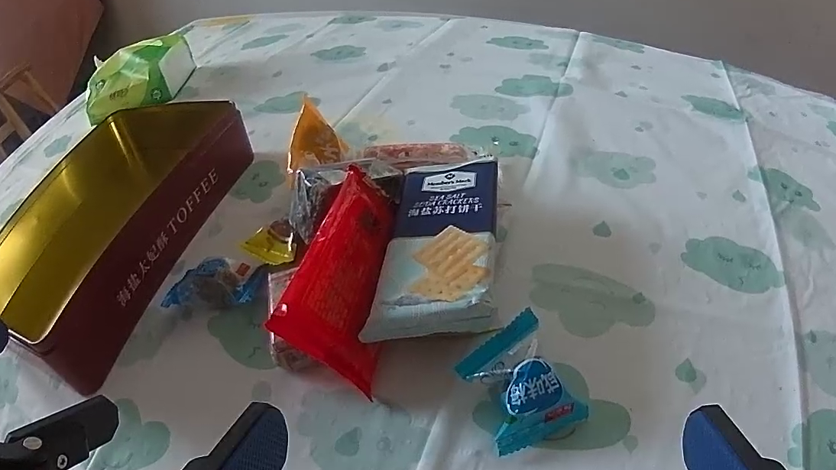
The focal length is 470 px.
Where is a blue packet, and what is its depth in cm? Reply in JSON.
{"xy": [535, 401], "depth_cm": 18.7}
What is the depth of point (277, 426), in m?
0.100
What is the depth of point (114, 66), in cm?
40.4
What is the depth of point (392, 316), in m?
0.198
